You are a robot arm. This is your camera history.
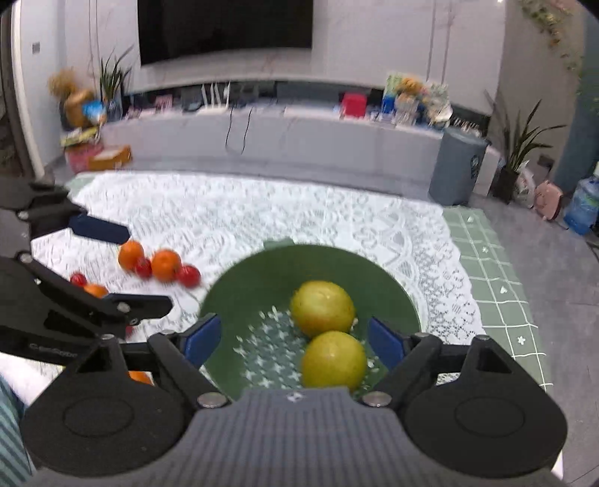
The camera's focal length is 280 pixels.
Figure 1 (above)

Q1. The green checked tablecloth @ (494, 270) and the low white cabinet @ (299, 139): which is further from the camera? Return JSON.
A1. {"result": "low white cabinet"}

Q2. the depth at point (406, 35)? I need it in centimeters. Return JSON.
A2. {"result_cm": 117.3}

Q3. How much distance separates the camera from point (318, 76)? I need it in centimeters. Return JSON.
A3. {"result_cm": 147.2}

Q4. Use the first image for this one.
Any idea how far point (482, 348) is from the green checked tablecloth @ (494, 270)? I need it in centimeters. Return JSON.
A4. {"result_cm": 42.1}

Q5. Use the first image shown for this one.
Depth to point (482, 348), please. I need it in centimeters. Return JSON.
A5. {"result_cm": 7.5}

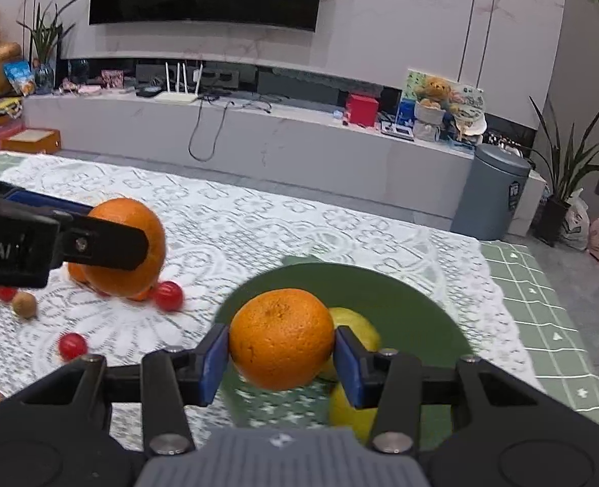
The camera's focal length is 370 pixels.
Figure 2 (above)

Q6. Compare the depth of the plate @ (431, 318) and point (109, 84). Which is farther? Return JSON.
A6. {"result": "point (109, 84)"}

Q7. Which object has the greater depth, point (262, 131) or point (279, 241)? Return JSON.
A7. {"result": "point (262, 131)"}

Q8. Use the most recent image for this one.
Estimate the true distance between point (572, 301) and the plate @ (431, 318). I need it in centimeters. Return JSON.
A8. {"result_cm": 139.1}

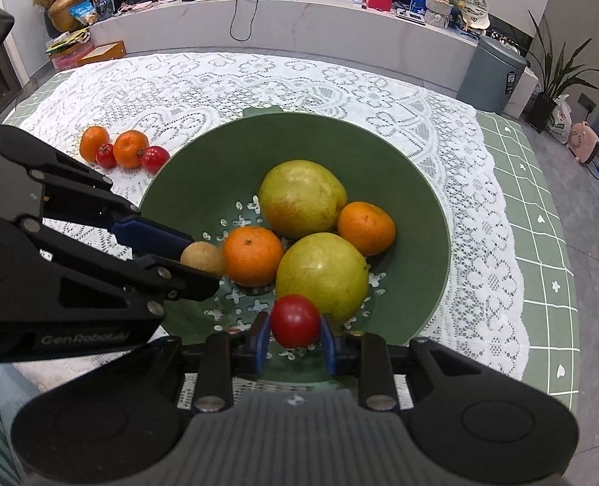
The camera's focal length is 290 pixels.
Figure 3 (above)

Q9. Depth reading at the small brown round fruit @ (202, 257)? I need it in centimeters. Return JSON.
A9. {"result_cm": 15.9}

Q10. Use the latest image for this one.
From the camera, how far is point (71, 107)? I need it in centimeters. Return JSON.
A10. {"result_cm": 38.1}

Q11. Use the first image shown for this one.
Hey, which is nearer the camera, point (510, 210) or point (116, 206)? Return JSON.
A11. {"result": "point (116, 206)"}

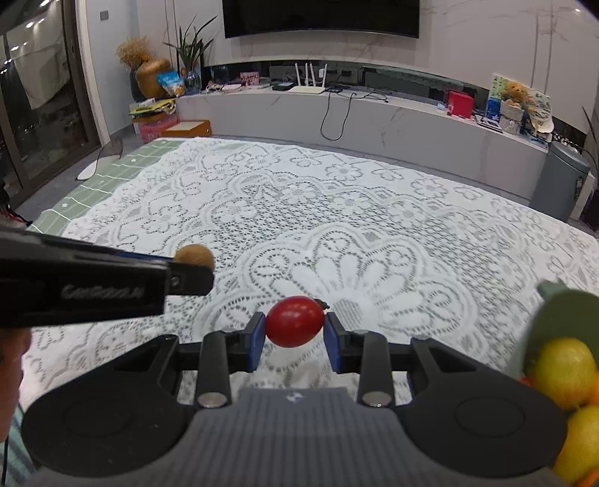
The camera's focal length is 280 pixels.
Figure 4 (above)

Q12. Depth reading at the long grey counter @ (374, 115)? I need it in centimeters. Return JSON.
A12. {"result_cm": 129.3}

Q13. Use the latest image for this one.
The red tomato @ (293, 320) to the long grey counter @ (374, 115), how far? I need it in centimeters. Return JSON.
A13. {"result_cm": 143.3}

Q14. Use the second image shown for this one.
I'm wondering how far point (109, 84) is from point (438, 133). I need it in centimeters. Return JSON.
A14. {"result_cm": 174.6}

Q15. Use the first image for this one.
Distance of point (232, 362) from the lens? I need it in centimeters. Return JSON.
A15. {"result_cm": 26.3}

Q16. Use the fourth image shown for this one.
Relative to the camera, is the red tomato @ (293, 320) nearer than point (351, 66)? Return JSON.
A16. {"result": true}

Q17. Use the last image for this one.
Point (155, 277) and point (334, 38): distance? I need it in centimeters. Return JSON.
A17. {"result_cm": 175.1}

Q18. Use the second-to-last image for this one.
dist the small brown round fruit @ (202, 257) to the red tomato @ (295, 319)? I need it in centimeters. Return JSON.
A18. {"result_cm": 6.3}

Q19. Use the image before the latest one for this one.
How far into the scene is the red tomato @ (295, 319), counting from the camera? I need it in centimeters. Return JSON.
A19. {"result_cm": 14.0}

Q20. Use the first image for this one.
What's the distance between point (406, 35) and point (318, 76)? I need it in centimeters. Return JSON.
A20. {"result_cm": 61.7}

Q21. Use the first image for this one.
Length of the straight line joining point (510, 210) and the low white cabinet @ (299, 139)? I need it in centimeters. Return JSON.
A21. {"result_cm": 138.9}

